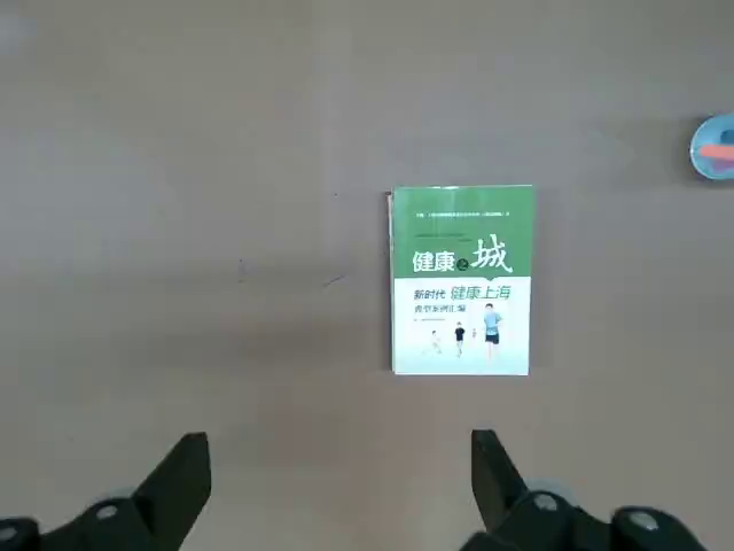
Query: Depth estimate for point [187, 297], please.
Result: 60.7 cm
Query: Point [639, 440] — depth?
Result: 62.7 cm
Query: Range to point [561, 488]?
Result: 63.7 cm
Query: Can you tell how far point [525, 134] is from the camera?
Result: 57.5 cm
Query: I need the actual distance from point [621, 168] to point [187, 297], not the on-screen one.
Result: 60.5 cm
